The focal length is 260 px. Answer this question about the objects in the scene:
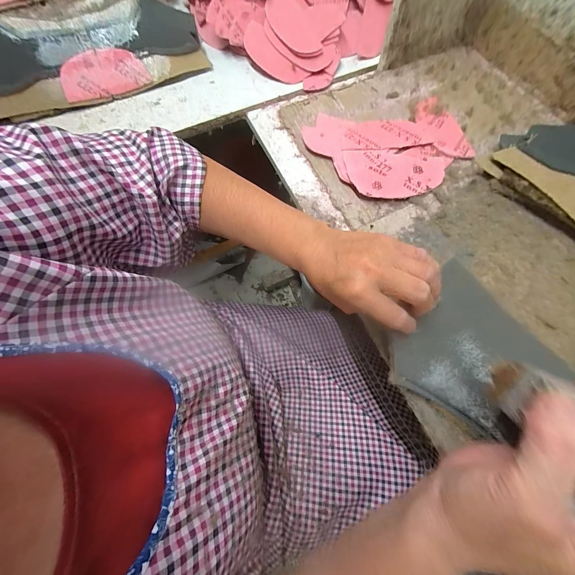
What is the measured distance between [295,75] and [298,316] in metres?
0.445

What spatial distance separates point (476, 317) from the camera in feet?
0.871

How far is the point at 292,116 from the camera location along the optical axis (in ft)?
1.409

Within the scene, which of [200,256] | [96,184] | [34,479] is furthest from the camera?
[200,256]

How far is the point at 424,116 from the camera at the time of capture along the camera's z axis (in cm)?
41.4

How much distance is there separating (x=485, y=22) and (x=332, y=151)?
395 mm

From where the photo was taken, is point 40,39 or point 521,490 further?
point 40,39

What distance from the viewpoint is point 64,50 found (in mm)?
404

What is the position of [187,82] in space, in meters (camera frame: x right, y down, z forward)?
(-0.180, -0.369, 0.467)

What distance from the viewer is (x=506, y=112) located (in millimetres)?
416

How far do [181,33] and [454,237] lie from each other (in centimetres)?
55.4

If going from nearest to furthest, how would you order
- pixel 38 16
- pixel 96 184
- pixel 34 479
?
1. pixel 34 479
2. pixel 96 184
3. pixel 38 16

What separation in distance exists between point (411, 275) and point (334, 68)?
461 millimetres

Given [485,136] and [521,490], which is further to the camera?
[485,136]

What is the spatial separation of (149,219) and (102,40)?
399mm

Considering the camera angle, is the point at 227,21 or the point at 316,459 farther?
the point at 227,21

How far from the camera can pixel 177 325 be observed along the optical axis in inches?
10.42

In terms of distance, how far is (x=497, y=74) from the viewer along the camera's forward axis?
451 mm

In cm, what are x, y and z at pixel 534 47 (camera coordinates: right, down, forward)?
(39.8, -38.7, 41.9)

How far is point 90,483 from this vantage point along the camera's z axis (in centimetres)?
17.9

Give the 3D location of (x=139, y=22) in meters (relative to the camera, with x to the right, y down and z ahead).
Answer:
(-0.240, -0.432, 0.422)

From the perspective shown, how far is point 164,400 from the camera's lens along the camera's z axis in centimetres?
21.9

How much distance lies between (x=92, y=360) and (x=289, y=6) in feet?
2.074
